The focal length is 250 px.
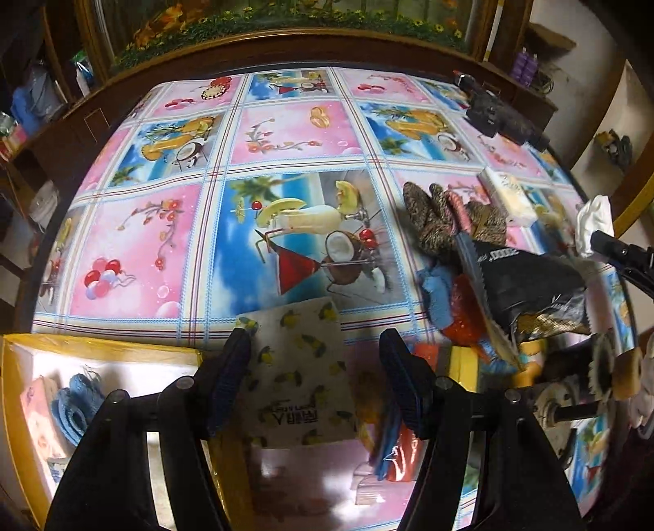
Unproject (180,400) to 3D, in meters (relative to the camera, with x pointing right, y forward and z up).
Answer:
(-0.042, 0.063, -0.042)

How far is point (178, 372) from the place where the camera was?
0.401 ft

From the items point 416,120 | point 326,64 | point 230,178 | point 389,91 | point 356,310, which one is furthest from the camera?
point 326,64

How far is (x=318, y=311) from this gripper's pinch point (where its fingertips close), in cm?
1.7

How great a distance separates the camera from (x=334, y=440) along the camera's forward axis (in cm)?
11.3

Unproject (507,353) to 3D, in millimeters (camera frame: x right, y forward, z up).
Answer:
(90, 87, -40)

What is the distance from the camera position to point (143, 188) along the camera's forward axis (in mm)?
198

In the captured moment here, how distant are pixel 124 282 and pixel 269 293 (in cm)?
11.8

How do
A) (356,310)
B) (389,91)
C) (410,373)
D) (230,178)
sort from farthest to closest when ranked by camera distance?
(389,91) → (230,178) → (356,310) → (410,373)

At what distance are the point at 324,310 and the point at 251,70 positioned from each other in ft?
1.464

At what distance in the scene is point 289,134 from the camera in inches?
9.15

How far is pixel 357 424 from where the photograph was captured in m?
0.118

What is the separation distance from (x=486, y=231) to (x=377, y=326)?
9.1cm

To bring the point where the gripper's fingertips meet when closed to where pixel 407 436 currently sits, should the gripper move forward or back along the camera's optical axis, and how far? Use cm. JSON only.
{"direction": "back", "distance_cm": 2.9}

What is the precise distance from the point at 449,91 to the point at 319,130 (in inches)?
13.06

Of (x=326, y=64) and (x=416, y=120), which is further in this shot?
(x=326, y=64)

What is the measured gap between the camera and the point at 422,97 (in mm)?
306

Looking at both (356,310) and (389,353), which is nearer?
(389,353)

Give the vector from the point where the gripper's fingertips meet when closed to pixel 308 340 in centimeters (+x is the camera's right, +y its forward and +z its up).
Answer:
(-0.3, 0.7, -0.6)

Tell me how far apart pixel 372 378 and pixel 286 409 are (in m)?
0.051

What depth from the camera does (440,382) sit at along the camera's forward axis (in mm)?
74

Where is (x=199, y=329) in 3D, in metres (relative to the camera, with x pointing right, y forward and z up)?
(-0.071, 0.141, -0.038)

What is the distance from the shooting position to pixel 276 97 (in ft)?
0.912

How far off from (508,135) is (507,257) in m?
0.344

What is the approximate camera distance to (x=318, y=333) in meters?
0.139

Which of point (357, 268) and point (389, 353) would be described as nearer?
point (389, 353)

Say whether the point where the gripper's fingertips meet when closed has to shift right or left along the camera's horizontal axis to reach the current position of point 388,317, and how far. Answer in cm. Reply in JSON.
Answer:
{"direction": "right", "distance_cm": 4.5}
